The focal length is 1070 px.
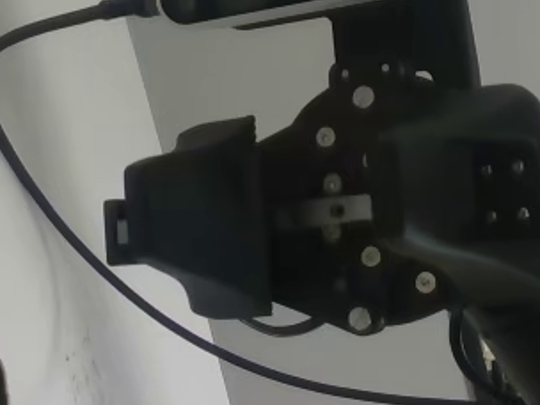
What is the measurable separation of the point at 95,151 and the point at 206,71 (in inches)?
7.74

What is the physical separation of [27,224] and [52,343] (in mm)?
58

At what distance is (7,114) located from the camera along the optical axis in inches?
20.79

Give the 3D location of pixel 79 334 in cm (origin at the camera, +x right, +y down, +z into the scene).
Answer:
(-9.6, 6.6, 55.0)

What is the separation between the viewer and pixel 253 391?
0.849 meters

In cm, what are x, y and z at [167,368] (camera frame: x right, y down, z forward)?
(-6.3, 10.3, 67.9)

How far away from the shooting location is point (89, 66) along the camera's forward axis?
0.671 meters

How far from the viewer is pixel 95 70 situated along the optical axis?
68.2cm

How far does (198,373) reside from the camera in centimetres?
74.2

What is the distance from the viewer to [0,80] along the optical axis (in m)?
0.531

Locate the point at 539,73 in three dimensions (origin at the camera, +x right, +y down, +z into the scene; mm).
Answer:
(199, -95, 794)

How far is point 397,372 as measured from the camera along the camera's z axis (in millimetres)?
831

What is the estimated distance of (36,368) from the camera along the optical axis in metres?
0.491

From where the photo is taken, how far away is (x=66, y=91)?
0.619m
